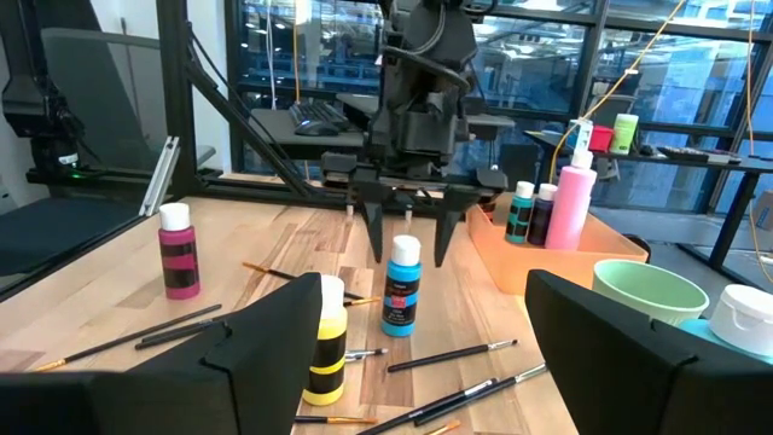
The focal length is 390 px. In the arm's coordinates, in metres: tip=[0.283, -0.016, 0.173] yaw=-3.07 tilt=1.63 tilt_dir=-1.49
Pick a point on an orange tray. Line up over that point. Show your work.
Orange tray: pixel (511, 259)
Spot straight below the gripper: below the image
Error right in the image: about 0.144 m
Error up in the image: about 0.339 m
Image right, in the arm's axes = (cos(yaw), sin(yaw)) = (cos(-3.07), sin(-3.07)) = (-0.997, -0.072)
Image up, in the arm's axes = (-sin(yaw), cos(yaw)) = (0.072, -0.997)
Move = error right * image right + error up * image up = 0.144 * (-0.997, -0.072) + 0.339 * (0.072, -0.997) = (-0.119, -0.348) m
New position = tip + move = (0.283, -0.016) + (-0.119, -0.348) = (0.164, -0.364) m
Length of the move = sqrt((-0.119)^2 + (-0.348)^2) = 0.368 m
Lined up before moving (within 0.02 m)? 0.368 >= 0.02, so no
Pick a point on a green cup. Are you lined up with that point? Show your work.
Green cup: pixel (634, 283)
Spot straight below the gripper: below the image
Error right in the image: about 0.216 m
Error up in the image: about 0.220 m
Image right, in the arm's axes = (cos(yaw), sin(yaw)) = (cos(-3.07), sin(-3.07)) = (-0.997, -0.072)
Image up, in the arm's axes = (-sin(yaw), cos(yaw)) = (0.072, -0.997)
Move = error right * image right + error up * image up = 0.216 * (-0.997, -0.072) + 0.220 * (0.072, -0.997) = (-0.200, -0.235) m
New position = tip + move = (0.283, -0.016) + (-0.200, -0.235) = (0.083, -0.251) m
Length of the move = sqrt((-0.200)^2 + (-0.235)^2) = 0.309 m
Lined up (within 0.02 m)? 0.309 >= 0.02, so no
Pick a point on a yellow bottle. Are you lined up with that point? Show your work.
Yellow bottle: pixel (323, 392)
Spot straight below the gripper: below the image
Error right in the image: about -0.049 m
Error up in the image: about 0.146 m
Image right, in the arm's axes = (cos(yaw), sin(yaw)) = (cos(-3.07), sin(-3.07)) = (-0.997, -0.072)
Image up, in the arm's axes = (-sin(yaw), cos(yaw)) = (0.072, -0.997)
Move = error right * image right + error up * image up = -0.049 * (-0.997, -0.072) + 0.146 * (0.072, -0.997) = (0.059, -0.142) m
New position = tip + move = (0.283, -0.016) + (0.059, -0.142) = (0.342, -0.158) m
Length of the move = sqrt(0.059^2 + (-0.142)^2) = 0.154 m
Lined up (within 0.02 m)? 0.154 >= 0.02, so no
